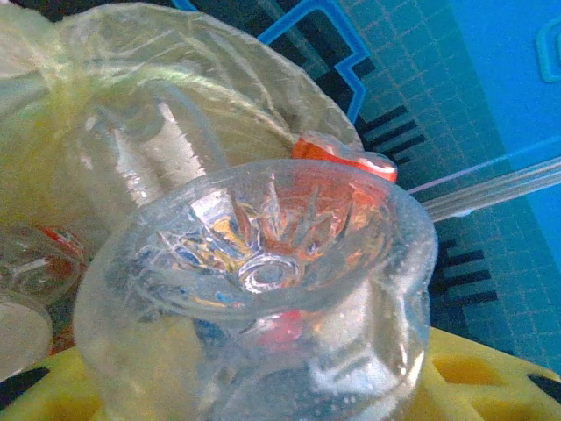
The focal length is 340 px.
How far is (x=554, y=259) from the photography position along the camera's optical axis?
62.1 cm

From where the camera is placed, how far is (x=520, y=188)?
26.96 inches

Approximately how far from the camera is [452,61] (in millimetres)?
481

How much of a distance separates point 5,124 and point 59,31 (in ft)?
0.12

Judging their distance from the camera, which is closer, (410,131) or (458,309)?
(410,131)

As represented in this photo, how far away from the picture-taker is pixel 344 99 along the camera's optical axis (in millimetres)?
538

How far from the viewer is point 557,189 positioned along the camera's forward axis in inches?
25.76

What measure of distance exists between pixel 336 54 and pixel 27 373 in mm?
493

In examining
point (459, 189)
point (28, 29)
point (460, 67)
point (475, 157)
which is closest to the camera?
point (28, 29)

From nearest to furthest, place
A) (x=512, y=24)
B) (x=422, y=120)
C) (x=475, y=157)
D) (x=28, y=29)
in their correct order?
(x=28, y=29), (x=512, y=24), (x=422, y=120), (x=475, y=157)

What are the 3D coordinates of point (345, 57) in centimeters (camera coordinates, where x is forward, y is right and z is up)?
(47.4, 9.1, 21.3)

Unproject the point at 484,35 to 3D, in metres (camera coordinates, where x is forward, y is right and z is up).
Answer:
(0.447, 0.270, 0.231)

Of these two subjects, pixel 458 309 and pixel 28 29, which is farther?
pixel 458 309

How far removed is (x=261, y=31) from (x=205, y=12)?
0.238 ft

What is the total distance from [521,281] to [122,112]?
2.454ft

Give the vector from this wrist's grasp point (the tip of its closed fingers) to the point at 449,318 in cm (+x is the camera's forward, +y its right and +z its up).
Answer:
(59.8, 34.3, -18.8)

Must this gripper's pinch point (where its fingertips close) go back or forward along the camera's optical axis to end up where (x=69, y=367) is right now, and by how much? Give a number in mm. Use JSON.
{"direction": "back", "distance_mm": 29}

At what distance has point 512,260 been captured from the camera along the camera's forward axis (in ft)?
2.17

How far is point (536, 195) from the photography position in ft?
2.21

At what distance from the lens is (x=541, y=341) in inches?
23.23

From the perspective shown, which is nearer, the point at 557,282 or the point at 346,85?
the point at 346,85

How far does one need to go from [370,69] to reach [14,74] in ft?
1.55

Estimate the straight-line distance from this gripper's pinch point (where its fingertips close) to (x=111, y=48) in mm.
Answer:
113

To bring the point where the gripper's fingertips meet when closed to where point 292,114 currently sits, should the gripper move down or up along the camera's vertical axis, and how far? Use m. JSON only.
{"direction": "up", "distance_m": 0.090}

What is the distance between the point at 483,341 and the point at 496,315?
2.20 inches

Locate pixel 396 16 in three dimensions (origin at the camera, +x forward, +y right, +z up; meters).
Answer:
(0.425, 0.146, 0.244)

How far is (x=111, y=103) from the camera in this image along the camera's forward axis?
121 millimetres
